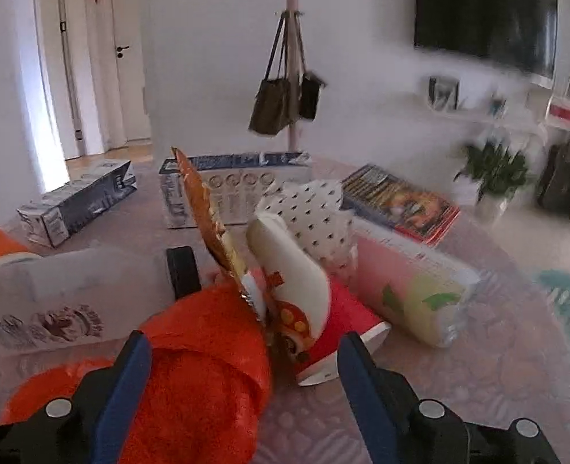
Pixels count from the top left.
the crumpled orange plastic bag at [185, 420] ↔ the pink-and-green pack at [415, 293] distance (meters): 0.13
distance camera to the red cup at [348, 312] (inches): 6
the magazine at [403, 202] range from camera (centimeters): 25
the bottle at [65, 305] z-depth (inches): 7
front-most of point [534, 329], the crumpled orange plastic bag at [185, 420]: crumpled orange plastic bag at [185, 420]
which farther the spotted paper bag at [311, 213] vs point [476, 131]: point [476, 131]
